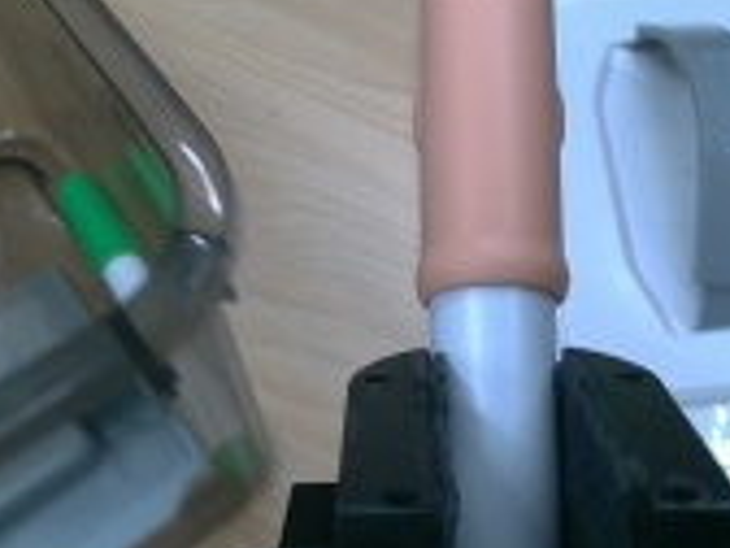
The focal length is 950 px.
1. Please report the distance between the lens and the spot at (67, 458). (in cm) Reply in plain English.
Depth: 18.0 centimeters.
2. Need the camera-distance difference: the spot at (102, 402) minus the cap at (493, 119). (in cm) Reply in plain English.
Roughly 6.5 centimeters farther from the camera.
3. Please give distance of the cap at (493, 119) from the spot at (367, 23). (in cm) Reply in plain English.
Looks like 29.0 centimeters.
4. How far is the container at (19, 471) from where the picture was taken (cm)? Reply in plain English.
It's roughly 17.5 centimeters from the lens.
